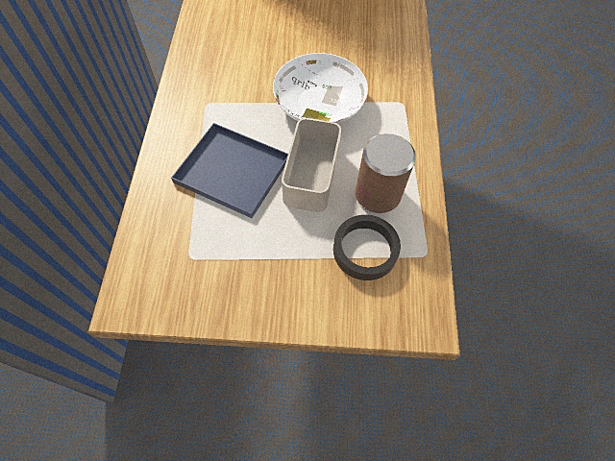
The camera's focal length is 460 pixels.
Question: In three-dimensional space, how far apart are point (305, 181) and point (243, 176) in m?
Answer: 0.101 meters

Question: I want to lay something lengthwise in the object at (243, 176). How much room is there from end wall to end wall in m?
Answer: 0.143 meters

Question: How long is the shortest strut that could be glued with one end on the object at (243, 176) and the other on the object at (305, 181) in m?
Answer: 0.005 meters

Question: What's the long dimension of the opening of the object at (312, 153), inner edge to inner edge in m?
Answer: 0.131 meters

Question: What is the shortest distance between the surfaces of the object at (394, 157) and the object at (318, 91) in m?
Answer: 0.095 meters

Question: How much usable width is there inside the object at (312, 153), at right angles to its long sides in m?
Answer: 0.066 meters

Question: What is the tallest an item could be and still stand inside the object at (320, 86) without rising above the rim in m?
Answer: 0.038 meters

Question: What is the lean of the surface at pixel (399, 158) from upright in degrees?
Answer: 90 degrees

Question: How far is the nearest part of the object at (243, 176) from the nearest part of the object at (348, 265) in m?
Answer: 0.130 meters

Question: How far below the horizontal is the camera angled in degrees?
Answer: 62 degrees

